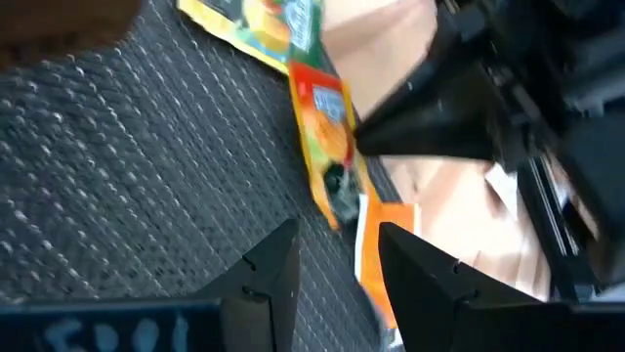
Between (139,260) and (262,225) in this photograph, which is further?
(262,225)

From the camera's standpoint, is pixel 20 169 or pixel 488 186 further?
pixel 488 186

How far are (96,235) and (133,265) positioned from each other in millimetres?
15

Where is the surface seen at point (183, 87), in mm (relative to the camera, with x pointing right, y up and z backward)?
(-52, 36, -123)

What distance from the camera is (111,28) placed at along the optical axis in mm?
107

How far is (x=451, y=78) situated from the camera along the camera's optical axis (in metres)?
0.171

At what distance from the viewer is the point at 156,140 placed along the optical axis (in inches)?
4.47

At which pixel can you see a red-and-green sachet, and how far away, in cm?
(326,147), 16.4 cm

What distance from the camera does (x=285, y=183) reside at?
0.150 meters

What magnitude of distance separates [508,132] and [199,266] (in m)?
0.141

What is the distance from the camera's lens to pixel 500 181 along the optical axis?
34.3 cm

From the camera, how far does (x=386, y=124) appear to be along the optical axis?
17.7 cm

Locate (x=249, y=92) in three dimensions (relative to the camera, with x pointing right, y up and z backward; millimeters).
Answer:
(-30, 39, -144)

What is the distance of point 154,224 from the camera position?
109 mm

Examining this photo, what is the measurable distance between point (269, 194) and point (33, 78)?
0.088 m

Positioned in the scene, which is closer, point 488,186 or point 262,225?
point 262,225

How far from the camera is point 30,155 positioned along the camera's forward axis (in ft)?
0.293

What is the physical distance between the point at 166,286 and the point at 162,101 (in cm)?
6.7
